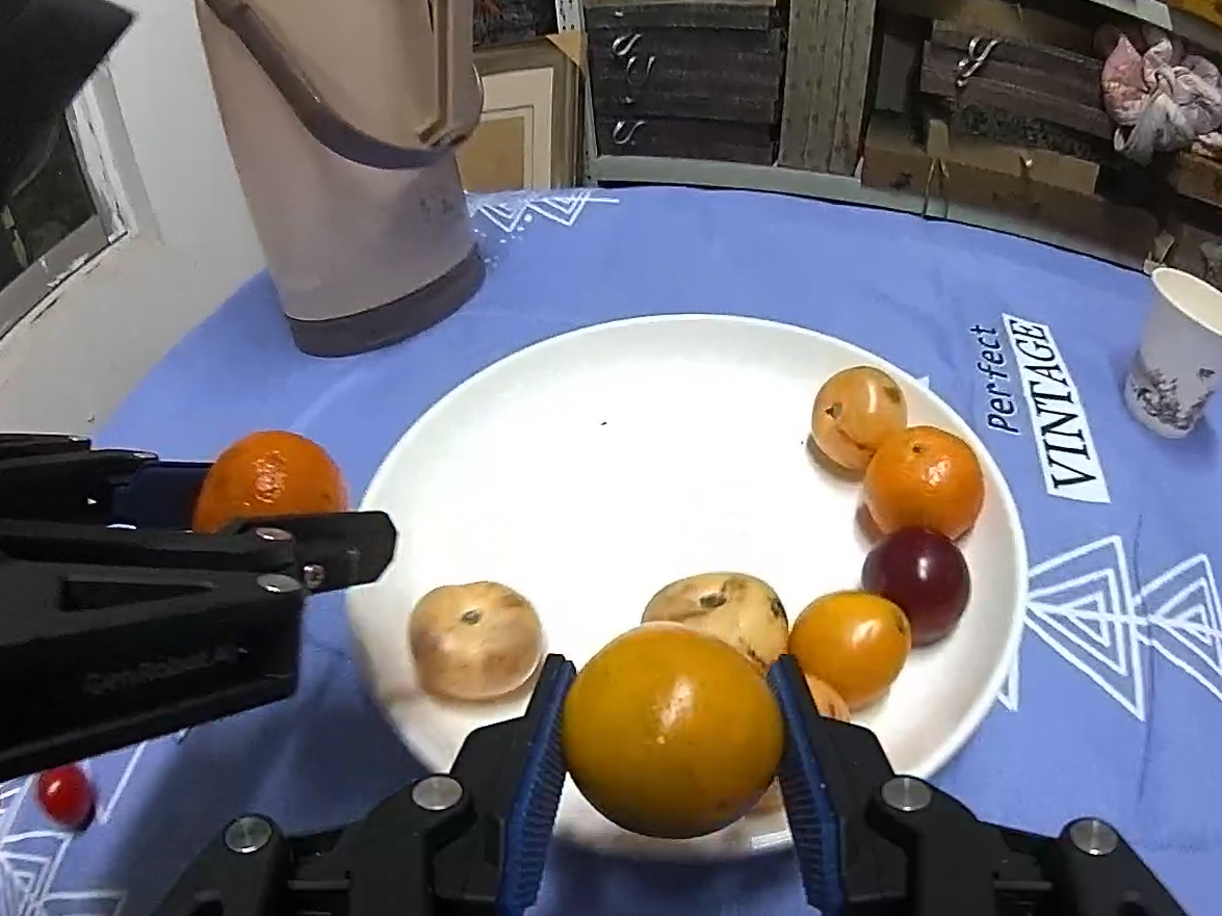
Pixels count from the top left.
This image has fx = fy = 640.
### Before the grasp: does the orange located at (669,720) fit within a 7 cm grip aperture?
Yes.

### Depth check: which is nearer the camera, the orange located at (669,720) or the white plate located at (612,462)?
orange

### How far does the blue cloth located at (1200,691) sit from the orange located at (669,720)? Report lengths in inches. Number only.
10.0

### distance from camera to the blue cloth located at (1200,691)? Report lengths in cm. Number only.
19.5

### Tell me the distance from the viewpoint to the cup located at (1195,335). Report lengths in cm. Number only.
24.6

